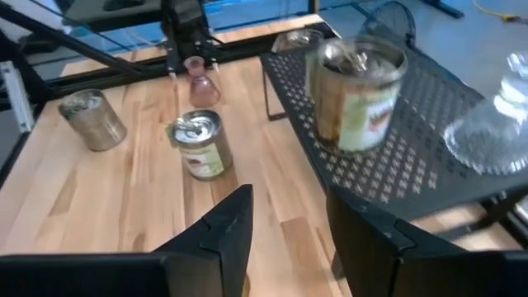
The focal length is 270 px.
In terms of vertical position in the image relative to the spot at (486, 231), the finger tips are further up.
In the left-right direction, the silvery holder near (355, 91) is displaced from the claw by 60 mm right.
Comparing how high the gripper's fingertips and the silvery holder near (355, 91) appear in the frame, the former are lower.
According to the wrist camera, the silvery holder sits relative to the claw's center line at 23 mm up.
